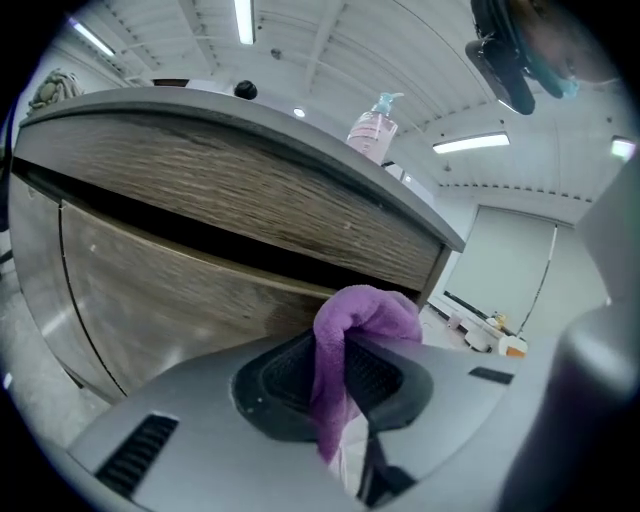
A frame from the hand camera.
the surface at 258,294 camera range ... 0.091 metres
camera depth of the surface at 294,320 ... 0.105 metres
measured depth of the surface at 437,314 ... 2.587 metres
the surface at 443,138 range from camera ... 1.703 metres
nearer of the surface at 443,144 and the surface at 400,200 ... the surface at 400,200
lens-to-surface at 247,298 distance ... 0.090 metres
